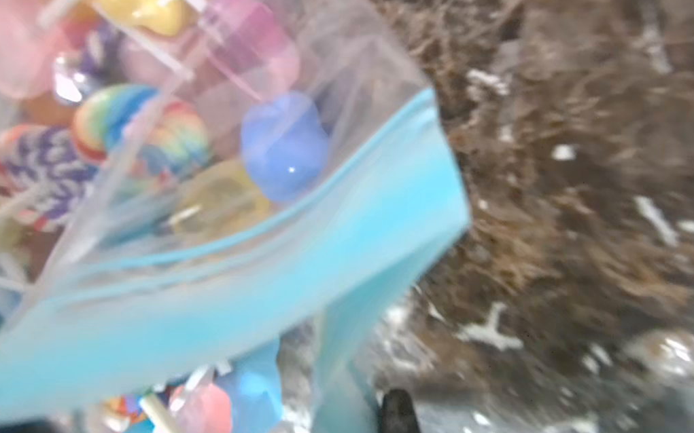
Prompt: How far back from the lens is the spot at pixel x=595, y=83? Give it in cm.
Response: 8.1 centimetres

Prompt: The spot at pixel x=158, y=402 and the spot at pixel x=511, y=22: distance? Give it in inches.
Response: 4.5 inches

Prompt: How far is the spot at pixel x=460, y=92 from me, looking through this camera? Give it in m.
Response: 0.092 metres

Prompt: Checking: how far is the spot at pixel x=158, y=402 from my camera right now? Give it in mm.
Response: 120 millimetres

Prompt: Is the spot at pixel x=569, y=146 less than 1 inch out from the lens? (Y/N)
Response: N

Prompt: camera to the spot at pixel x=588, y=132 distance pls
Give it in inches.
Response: 3.3 inches

